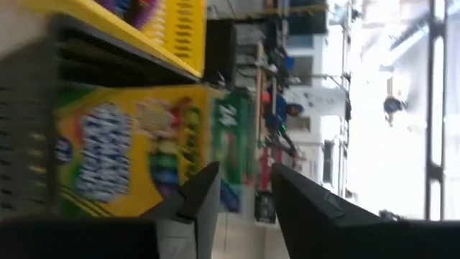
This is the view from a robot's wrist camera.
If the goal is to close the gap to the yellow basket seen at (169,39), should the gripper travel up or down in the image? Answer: Up.
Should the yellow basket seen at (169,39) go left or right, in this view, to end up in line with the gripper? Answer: Right.
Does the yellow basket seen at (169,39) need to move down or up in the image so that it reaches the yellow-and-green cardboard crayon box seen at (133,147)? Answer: Down.
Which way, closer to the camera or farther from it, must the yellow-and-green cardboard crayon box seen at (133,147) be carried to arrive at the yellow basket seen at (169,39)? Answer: Farther.
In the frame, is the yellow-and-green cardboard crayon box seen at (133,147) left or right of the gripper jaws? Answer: Left.
